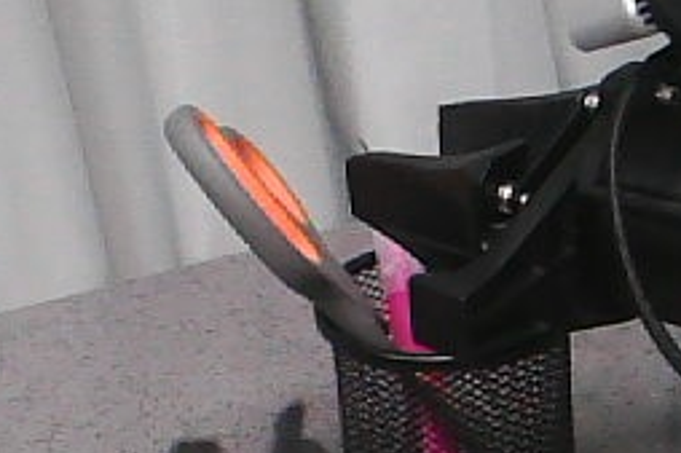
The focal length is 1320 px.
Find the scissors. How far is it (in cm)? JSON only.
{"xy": [223, 159], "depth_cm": 40.5}
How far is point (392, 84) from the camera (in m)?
0.73
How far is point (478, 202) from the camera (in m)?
0.37
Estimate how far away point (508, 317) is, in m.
0.36
